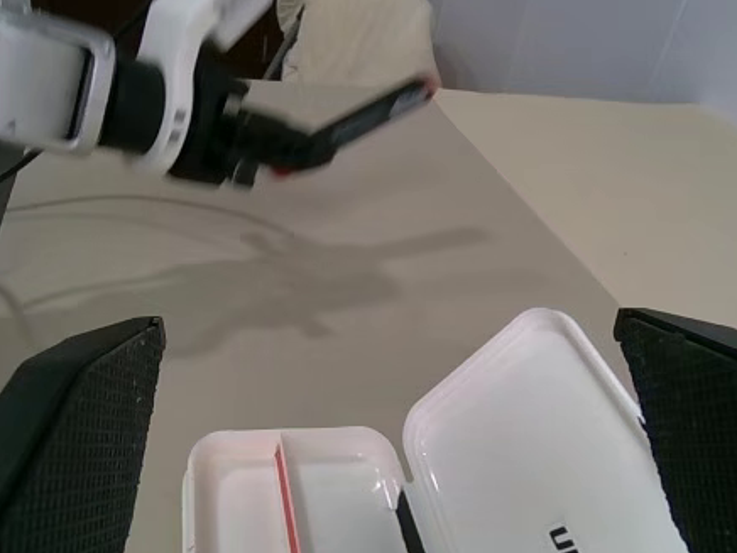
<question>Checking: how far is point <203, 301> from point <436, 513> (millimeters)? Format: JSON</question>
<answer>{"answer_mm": 184}</answer>
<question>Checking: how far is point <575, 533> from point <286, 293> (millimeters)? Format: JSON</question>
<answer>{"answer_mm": 224}</answer>
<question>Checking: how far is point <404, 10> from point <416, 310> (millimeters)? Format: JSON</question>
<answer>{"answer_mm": 781}</answer>
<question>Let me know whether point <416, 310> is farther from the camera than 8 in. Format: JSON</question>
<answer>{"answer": true}</answer>
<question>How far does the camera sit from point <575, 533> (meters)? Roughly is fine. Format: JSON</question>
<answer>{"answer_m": 0.21}</answer>
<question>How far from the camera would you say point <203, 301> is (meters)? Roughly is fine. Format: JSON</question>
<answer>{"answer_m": 0.37}</answer>
